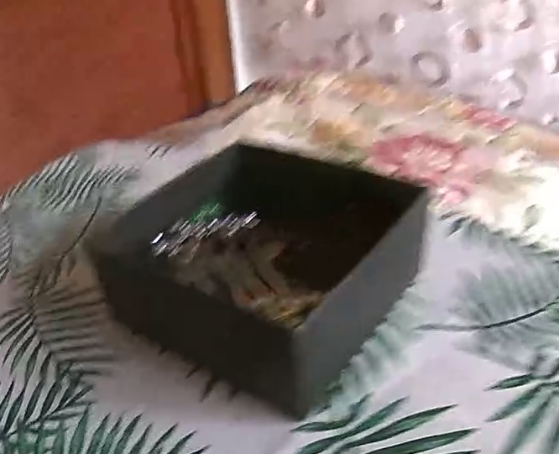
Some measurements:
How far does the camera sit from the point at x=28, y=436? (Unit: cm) 21.1 centimetres.
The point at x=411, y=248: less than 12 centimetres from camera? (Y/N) N.
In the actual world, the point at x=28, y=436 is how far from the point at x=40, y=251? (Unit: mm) 169 millimetres.
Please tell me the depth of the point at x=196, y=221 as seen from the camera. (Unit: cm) 29.8 centimetres.
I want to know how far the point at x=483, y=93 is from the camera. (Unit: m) 1.925 metres.
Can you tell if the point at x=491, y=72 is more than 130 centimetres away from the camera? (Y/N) Y.
